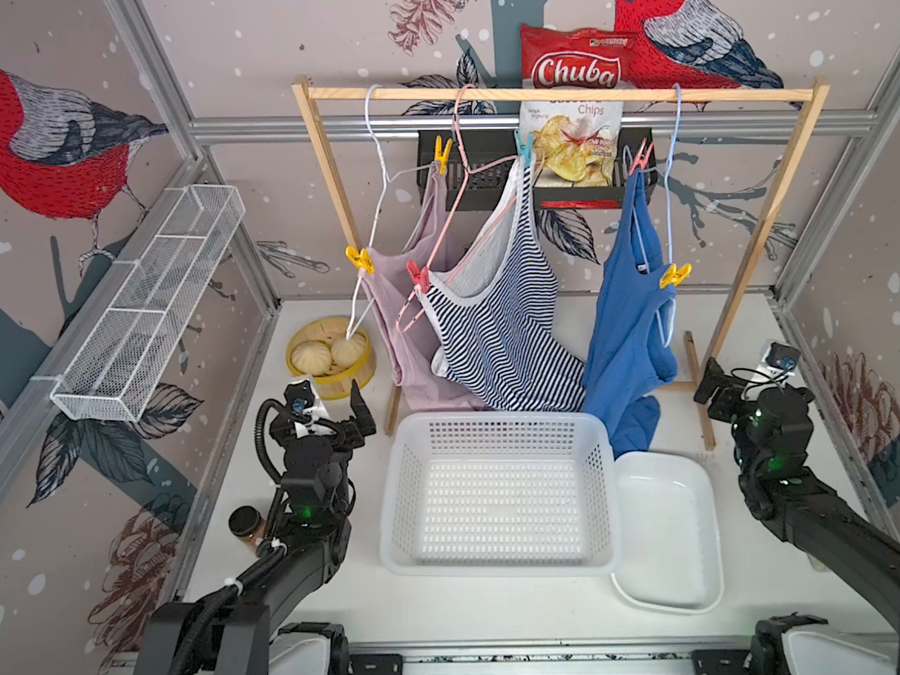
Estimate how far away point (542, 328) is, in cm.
106.9
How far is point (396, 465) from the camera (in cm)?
86.4
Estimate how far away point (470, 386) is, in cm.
86.1
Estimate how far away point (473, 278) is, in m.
0.821
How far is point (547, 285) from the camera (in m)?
1.004
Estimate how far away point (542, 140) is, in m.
0.898
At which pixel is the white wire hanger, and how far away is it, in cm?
(352, 325), 64.3 cm
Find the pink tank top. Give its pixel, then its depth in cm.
(404, 310), 67.4 cm
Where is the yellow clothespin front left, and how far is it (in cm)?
(365, 262), 64.9 cm
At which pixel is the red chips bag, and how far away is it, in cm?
(575, 142), 87.9 cm
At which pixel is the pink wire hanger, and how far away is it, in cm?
(468, 171), 69.5 cm
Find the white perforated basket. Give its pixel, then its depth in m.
(535, 488), 0.937 m
